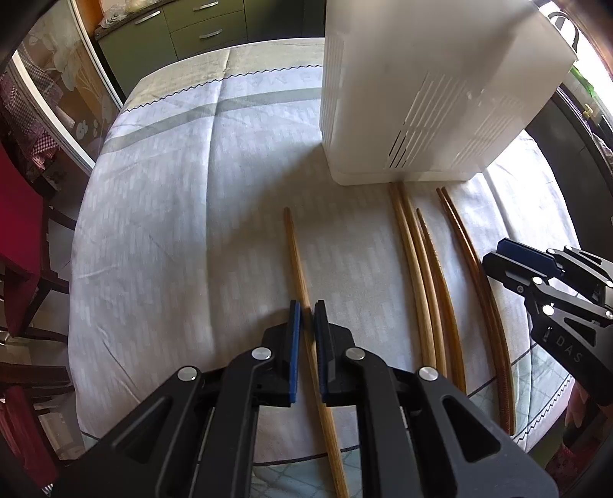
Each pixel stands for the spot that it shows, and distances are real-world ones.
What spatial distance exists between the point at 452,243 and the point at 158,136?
268mm

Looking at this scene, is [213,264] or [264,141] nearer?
[213,264]

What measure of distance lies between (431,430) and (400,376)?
2.8 centimetres

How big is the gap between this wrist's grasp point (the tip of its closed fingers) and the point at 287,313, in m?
0.009

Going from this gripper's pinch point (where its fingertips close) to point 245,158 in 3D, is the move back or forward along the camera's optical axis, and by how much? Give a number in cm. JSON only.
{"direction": "forward", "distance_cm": 3.2}

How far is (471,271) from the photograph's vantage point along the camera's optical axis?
0.139 m

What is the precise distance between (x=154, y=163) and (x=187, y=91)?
0.365 feet

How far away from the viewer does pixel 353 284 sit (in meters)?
0.135

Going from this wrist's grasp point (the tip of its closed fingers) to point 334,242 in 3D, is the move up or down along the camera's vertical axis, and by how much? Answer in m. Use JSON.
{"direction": "up", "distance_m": 0.040}

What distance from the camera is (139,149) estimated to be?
6.64 inches

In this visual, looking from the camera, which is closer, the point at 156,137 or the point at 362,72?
the point at 362,72

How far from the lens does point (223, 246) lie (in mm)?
141

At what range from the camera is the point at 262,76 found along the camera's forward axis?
20.4cm

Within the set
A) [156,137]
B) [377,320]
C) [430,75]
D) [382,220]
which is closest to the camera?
[430,75]

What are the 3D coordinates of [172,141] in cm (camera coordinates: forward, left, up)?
(17.0, 11.7, 9.8)

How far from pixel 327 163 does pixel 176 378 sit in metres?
0.156

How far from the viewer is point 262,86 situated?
19.6 centimetres

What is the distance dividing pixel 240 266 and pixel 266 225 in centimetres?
3.0

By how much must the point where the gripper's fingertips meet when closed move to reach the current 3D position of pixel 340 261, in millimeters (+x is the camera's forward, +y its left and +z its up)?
(9, -21, 29)

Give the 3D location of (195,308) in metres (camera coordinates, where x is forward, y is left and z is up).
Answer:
(0.128, 0.065, -0.034)

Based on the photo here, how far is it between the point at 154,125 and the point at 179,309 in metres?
0.189

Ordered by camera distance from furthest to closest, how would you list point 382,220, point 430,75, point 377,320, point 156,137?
point 156,137, point 382,220, point 377,320, point 430,75

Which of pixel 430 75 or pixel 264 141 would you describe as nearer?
pixel 430 75

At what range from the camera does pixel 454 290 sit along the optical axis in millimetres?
135

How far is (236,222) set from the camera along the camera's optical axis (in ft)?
0.478

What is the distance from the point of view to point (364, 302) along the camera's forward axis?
0.132 m

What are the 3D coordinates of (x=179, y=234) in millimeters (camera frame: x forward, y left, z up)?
(142, 84, 11)
